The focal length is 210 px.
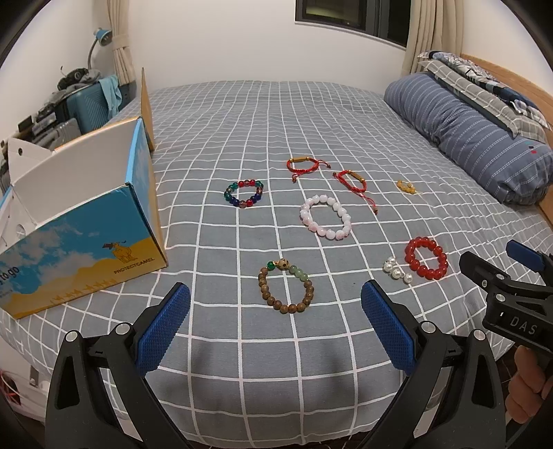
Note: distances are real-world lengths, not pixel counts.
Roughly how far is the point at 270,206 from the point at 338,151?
27.0 centimetres

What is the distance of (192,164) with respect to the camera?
14.85 inches

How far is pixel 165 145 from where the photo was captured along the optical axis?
0.48 m

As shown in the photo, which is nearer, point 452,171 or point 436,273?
point 436,273

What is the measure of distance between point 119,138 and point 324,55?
1137 mm

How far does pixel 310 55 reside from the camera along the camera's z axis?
87.2cm

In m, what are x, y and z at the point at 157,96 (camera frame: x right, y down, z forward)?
(-0.631, -0.704, 0.853)

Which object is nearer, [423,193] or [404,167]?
[423,193]

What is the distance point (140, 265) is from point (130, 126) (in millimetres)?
241

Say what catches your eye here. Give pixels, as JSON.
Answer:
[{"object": "wood bracelet", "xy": [287, 289]}, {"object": "box", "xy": [80, 221]}]

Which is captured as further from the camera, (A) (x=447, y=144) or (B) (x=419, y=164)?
(A) (x=447, y=144)

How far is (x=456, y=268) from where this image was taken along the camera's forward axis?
0.22 metres

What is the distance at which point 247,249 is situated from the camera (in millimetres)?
245

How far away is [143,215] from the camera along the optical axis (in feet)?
0.55

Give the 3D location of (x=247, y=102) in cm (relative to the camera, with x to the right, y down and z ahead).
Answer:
(-11.5, -52.4, 78.2)

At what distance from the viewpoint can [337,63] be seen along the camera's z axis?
89.9 centimetres

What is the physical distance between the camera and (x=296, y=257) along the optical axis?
23.9cm

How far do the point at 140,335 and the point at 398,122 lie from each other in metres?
1.08
